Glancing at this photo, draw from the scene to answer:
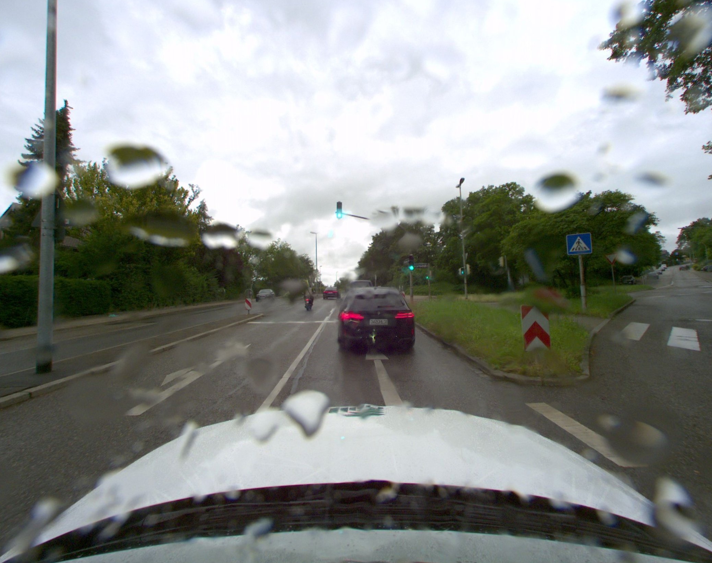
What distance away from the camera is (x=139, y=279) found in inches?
894

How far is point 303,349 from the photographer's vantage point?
805 cm

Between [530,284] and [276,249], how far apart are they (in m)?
53.3

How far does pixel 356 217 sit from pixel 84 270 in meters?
16.5

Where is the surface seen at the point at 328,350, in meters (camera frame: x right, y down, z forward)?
(-0.59, 1.46, 7.21)

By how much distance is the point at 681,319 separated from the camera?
11405 millimetres

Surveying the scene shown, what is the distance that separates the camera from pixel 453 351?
771cm

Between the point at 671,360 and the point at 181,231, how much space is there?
31.2 m

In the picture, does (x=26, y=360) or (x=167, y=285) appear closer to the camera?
(x=26, y=360)

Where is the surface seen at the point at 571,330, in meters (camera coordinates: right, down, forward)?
(5.09, 1.14, 7.93)

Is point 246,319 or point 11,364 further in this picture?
point 246,319

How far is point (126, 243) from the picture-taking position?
21.0m

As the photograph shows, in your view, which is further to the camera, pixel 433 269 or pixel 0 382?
pixel 433 269

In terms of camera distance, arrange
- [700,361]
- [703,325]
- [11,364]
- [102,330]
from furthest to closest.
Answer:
[102,330]
[703,325]
[11,364]
[700,361]

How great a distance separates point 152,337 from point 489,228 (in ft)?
140

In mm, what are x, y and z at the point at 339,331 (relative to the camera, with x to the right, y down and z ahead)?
(-358, 1091, 7318)

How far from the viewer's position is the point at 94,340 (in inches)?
417

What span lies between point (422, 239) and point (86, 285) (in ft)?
156

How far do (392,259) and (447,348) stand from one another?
5686 cm

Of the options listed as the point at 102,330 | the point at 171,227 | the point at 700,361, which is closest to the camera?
the point at 700,361

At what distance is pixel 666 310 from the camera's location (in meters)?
14.1

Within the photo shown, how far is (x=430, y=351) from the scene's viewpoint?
292 inches

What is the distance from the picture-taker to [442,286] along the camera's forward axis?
4610 cm
